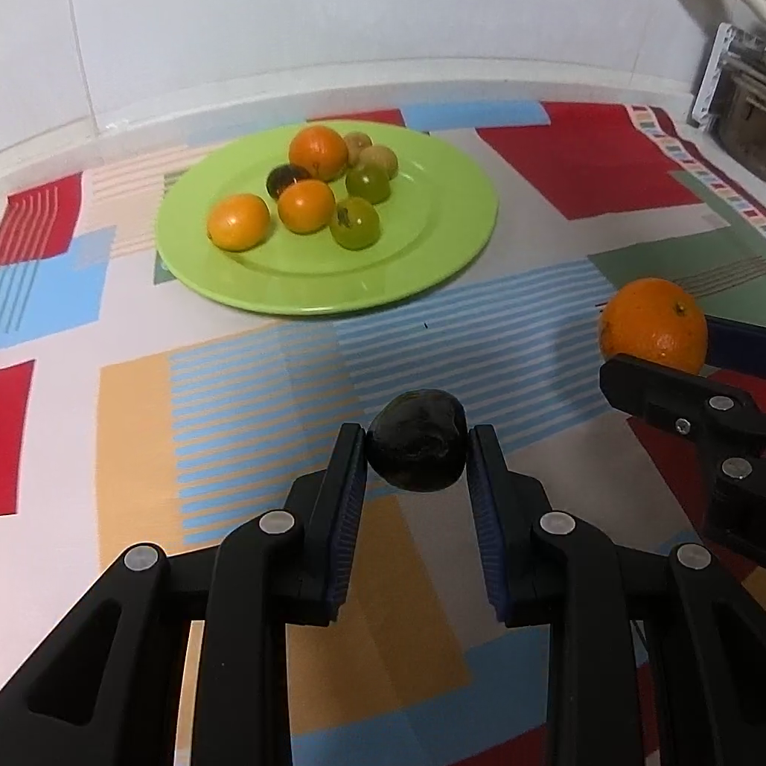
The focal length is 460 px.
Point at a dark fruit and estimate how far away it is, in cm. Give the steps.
Position in the image: (416, 440)
Opposite edges: (365, 441), (469, 441)
Size in the image = 469 - 365 = 104 px
Physical size ≈ 2.7 cm
Distance from the camera = focal length * physical size / size in the image = 460 * 2.7 / 104 = 11.9 cm
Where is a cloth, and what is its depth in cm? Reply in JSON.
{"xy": [243, 412], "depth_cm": 19.1}
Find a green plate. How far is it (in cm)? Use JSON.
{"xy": [422, 256], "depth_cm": 24.9}
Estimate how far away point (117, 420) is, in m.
0.180
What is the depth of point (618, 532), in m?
0.161
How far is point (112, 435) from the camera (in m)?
0.174
